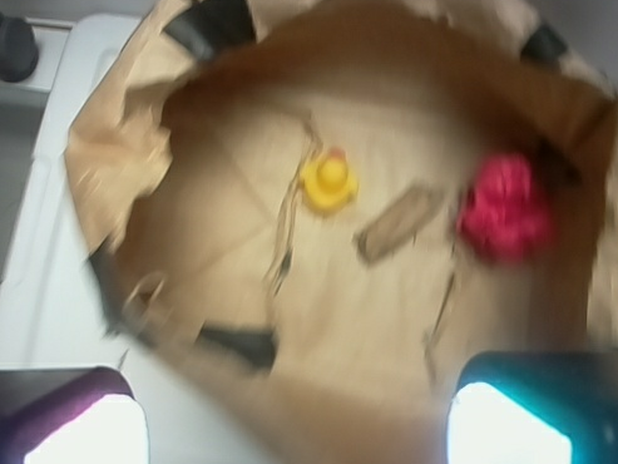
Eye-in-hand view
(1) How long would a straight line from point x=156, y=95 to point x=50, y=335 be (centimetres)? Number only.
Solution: 17.3
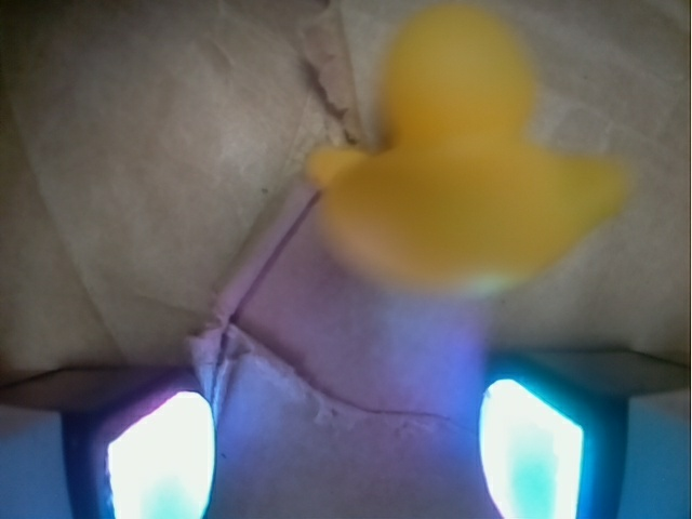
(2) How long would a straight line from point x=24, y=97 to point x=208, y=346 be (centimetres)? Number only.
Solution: 5.6
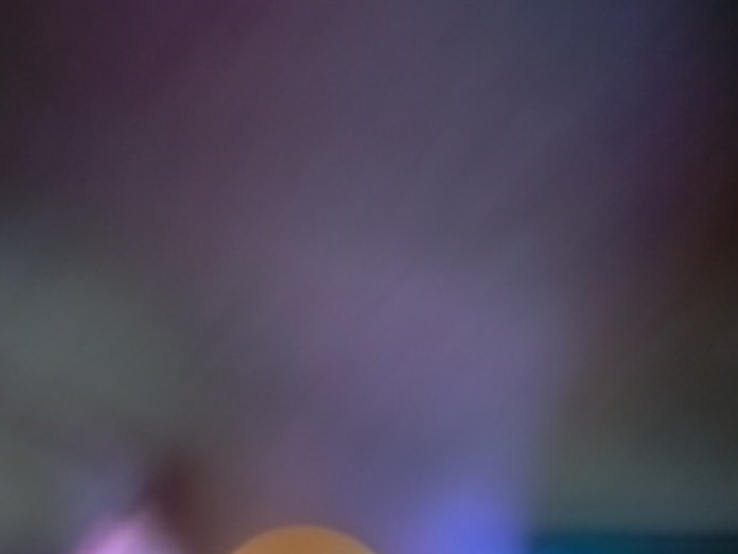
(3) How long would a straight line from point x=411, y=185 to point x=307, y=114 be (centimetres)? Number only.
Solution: 1.4
